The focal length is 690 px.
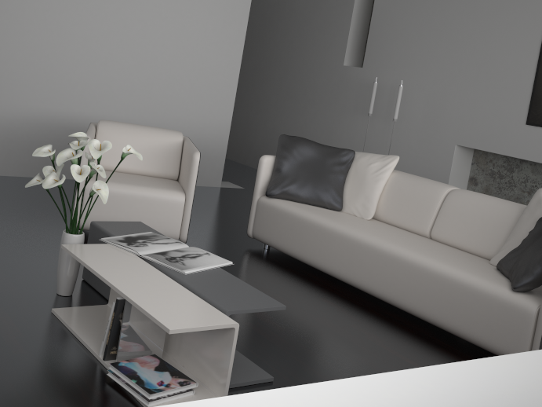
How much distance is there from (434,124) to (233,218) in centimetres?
233

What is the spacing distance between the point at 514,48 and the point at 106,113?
12.2 ft

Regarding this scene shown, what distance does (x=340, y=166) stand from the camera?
493cm

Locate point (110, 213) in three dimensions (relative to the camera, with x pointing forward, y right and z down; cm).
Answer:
(438, -102, 6)

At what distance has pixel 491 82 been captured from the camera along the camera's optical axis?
20.8 ft

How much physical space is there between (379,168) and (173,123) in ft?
8.41

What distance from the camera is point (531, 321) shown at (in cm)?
340

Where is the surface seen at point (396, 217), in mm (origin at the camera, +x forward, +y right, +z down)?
(4712, 830, 83)

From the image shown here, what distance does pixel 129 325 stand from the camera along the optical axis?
2730 mm

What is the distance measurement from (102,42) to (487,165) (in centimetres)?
378

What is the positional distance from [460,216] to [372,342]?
1.21 meters

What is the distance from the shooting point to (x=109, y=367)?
8.74 feet

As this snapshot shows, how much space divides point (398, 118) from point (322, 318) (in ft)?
12.7

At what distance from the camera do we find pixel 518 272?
357 cm

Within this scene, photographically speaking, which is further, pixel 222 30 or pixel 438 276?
pixel 222 30

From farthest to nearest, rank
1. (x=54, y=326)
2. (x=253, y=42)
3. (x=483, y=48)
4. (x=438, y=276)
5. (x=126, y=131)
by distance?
(x=253, y=42) → (x=483, y=48) → (x=126, y=131) → (x=438, y=276) → (x=54, y=326)

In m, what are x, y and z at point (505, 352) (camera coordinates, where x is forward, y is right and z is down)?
(3.50, 1.11, 0.70)

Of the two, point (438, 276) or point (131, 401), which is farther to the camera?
point (438, 276)

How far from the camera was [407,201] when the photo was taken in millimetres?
4687

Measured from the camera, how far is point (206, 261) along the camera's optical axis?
3.23m

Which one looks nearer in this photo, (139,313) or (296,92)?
(139,313)

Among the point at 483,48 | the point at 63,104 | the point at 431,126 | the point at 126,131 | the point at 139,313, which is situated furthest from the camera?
the point at 431,126

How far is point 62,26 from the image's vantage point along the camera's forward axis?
5.81 meters
